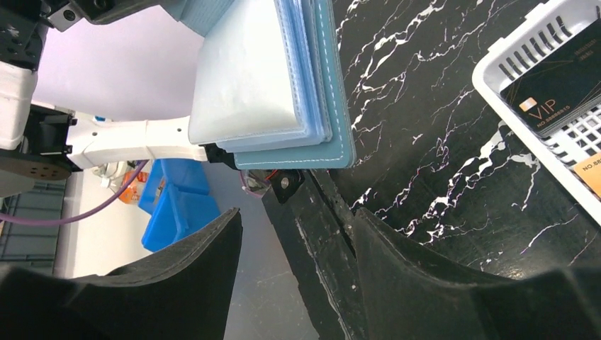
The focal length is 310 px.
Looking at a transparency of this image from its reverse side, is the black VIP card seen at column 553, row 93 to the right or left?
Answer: left
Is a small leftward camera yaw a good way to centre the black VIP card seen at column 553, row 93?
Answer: no
